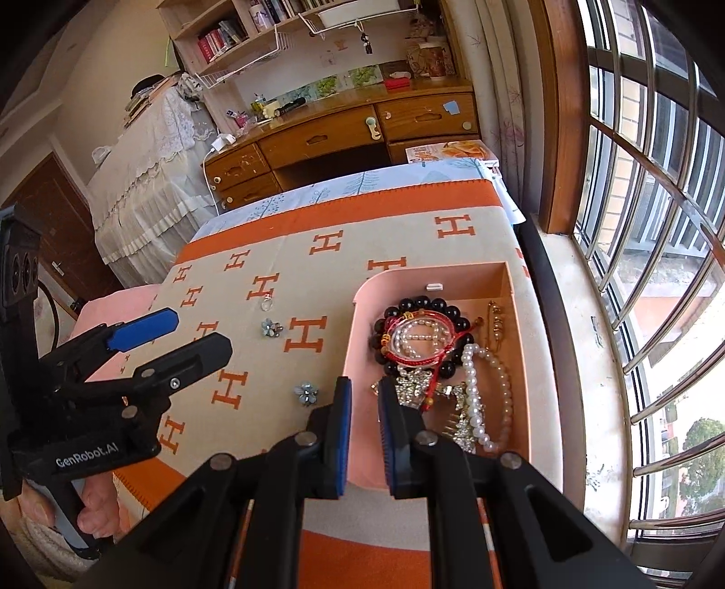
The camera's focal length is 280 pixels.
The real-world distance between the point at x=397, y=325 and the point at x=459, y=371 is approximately 0.068 metres.
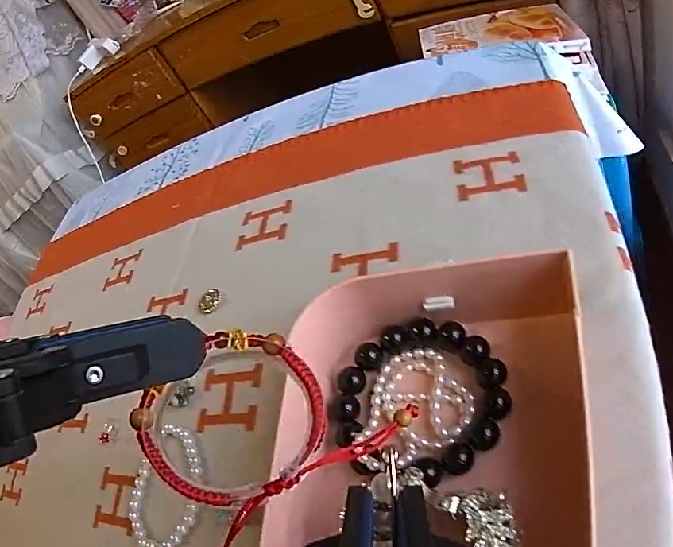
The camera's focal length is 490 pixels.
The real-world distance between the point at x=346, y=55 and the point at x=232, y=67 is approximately 0.258 metres.
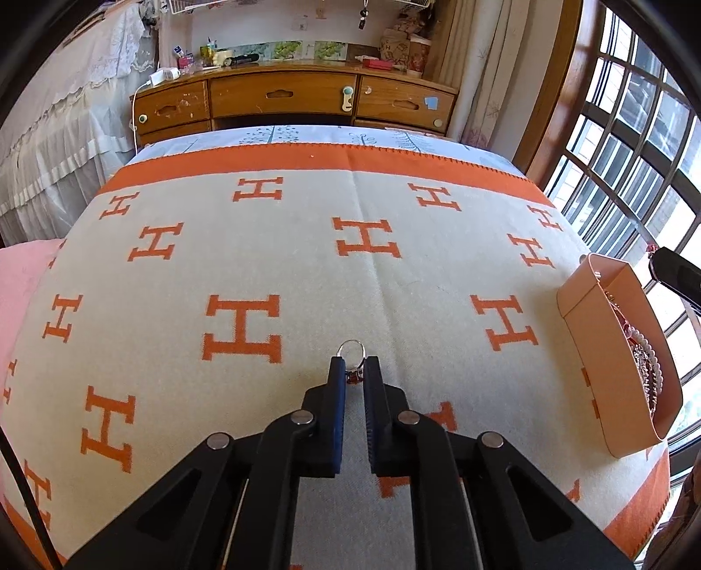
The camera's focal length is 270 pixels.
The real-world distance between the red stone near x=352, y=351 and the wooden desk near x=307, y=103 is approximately 0.883 metres.
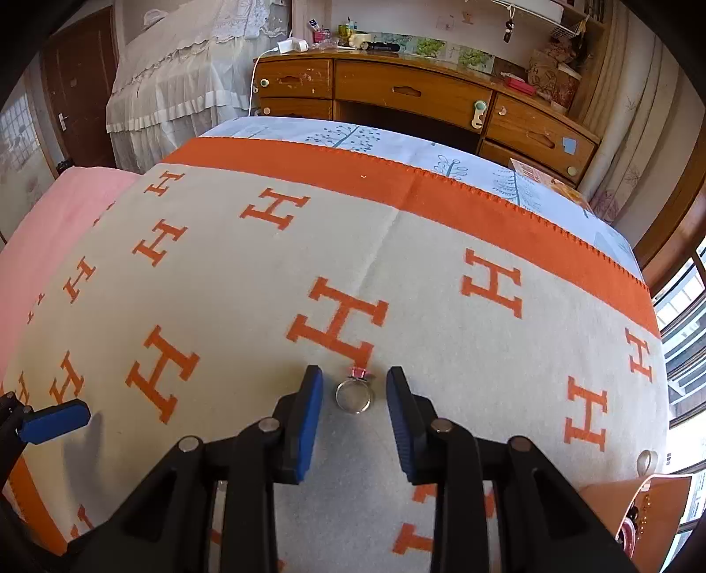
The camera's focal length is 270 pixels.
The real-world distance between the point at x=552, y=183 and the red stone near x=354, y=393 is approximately 0.695 metres.
